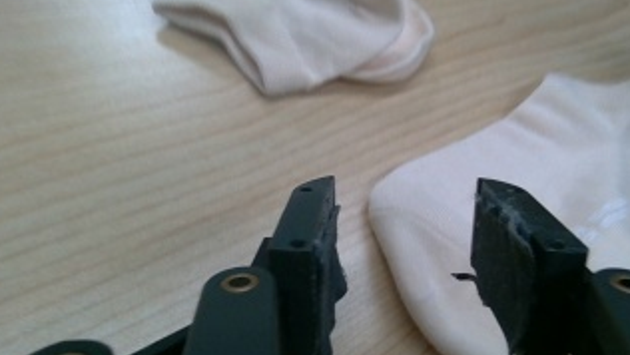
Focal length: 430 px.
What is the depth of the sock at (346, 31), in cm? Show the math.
Real size ≈ 10.0 cm
Edge pixels: (198, 31), (433, 31)
Apparent size = 433 − 198 = 235 px
Distance = focal length × real size ÷ apparent size = 430 × 10.0 ÷ 235 = 18.3 cm
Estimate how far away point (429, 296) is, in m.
0.129
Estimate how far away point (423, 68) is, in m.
0.199
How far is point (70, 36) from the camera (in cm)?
15.6
